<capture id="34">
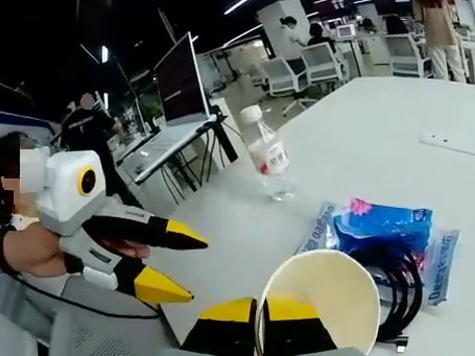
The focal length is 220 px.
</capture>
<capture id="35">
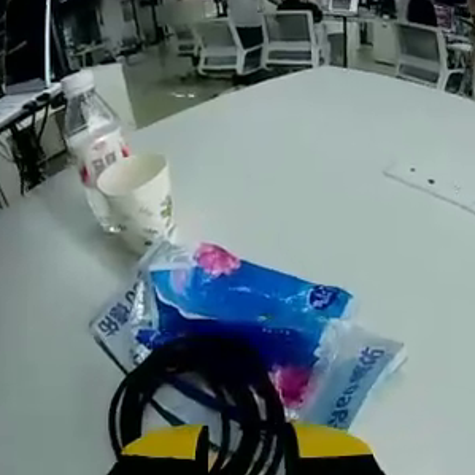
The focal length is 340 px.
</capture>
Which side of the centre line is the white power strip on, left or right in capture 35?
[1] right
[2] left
1
